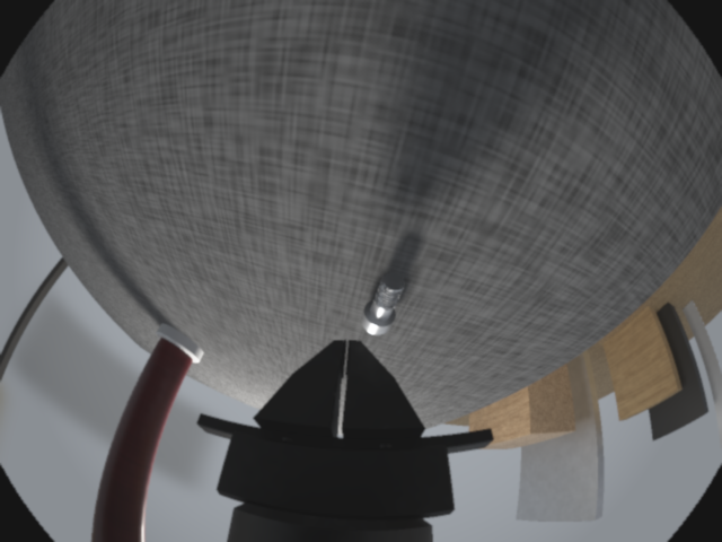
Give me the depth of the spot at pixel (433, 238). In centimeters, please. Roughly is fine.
About 11 cm.
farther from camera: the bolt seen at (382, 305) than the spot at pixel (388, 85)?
Yes.
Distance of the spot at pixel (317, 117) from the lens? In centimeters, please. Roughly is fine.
About 8 cm.
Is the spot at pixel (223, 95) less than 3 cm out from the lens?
No.
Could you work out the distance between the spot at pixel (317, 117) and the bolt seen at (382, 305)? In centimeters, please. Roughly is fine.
About 9 cm.
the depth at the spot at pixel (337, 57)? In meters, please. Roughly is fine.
About 0.06 m.
